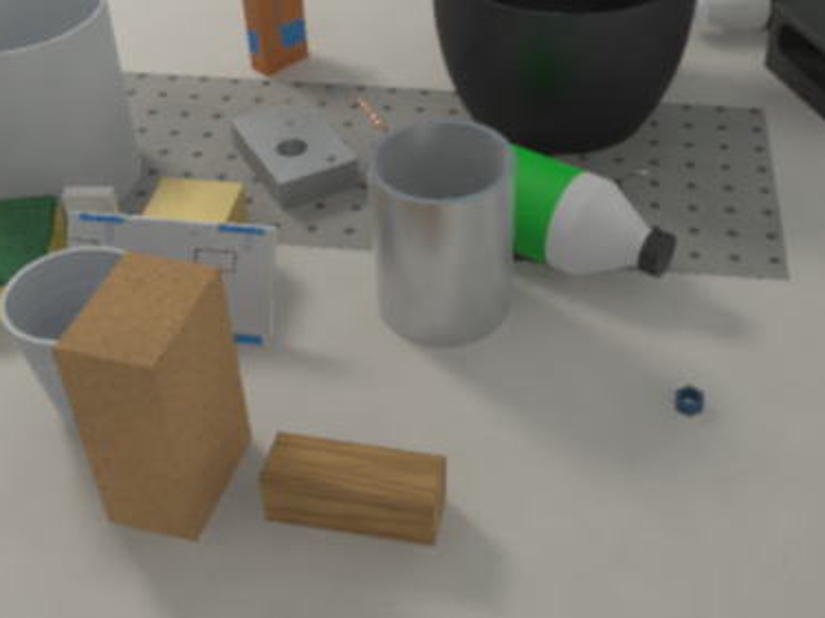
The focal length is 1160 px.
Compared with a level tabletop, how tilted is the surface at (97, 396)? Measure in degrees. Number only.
90
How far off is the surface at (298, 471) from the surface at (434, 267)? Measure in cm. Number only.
14.9
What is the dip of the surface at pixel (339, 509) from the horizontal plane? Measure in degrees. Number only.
90
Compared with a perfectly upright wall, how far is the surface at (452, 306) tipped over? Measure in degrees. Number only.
1
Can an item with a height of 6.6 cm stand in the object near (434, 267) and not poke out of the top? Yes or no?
Yes
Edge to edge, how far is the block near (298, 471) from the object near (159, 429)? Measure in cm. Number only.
2.8
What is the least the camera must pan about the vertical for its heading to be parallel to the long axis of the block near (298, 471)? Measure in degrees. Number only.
75
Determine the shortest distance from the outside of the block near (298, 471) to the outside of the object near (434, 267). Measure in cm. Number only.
11.4
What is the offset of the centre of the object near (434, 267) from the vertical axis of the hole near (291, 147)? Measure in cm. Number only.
18.1
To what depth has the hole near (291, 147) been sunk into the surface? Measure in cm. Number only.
1.4
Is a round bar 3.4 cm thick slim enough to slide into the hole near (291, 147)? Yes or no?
No
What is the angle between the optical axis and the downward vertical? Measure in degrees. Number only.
48
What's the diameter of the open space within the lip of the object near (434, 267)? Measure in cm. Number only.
7.9
